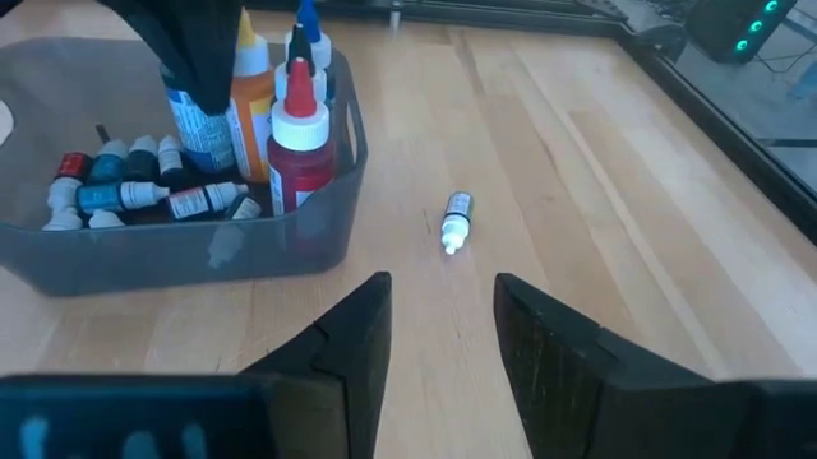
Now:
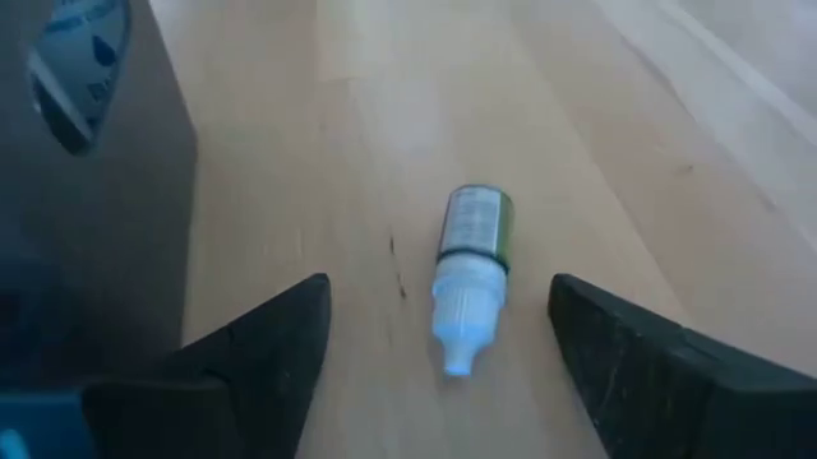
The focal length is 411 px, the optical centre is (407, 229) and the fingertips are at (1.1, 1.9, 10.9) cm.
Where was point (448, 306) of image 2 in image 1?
[448, 232]
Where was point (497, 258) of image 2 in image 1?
[466, 217]
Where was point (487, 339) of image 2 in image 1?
[460, 245]
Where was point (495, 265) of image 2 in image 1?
[465, 219]
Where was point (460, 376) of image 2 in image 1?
[450, 256]
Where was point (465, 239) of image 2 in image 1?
[456, 209]
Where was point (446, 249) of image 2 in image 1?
[448, 213]
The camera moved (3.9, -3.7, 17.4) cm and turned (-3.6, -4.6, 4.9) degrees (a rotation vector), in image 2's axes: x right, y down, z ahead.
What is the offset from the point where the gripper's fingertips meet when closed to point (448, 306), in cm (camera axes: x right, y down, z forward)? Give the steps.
Match in image 1: (448, 232)
Lens distortion: small
Corrected for the turn = (448, 232) rotated by (3.6, 4.6, -4.9) degrees = (481, 201)
Shift in y = 201 - 306 = -105 px
Pixels from centre = 201 - 229 = -28 px
Depth = (focal length × move down - pixels from centre × move ahead) / shift = (411 × (-3.7) - (-28) × 17.4) / (-105) = (-1520.7 - (-487.2)) / (-105) = -1033.5 / (-105) = 9.8 cm
Right of the camera = (x - centre x) × depth / focal length = (448 - 407) × 9.8 / 411 = 1.0 cm
Down from the camera = (y - centre y) × depth / focal length = (306 - 229) × 9.8 / 411 = 1.8 cm
From the fingertips = (right, down, depth) - fingertips = (1.0, 1.8, 9.8) - (1.1, 1.9, 10.9) = (-0.1, -0.1, -1.1) cm
Would closing now pinch that exact spot? yes
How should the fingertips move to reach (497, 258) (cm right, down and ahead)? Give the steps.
Match in image 1: (466, 217)
Lens distortion: small
Corrected for the turn = (466, 217) rotated by (3.6, 4.6, -4.9) degrees = (498, 184)
Shift in y = 184 - 258 = -74 px
Pixels from centre = 184 - 229 = -45 px
Depth = (focal length × move down - pixels from centre × move ahead) / shift = (411 × (-3.7) - (-45) × 17.4) / (-74) = (-1520.7 - (-783)) / (-74) = -737.7 / (-74) = 10.0 cm
Right of the camera = (x - centre x) × depth / focal length = (497 - 407) × 10.0 / 411 = 2.2 cm
Down from the camera = (y - centre y) × depth / focal length = (258 - 229) × 10.0 / 411 = 0.7 cm
From the fingertips = (right, down, depth) - fingertips = (2.2, 0.7, 10.0) - (1.1, 1.9, 10.9) = (1.1, -1.2, -0.9) cm
Would closing now pinch that exact spot? maybe
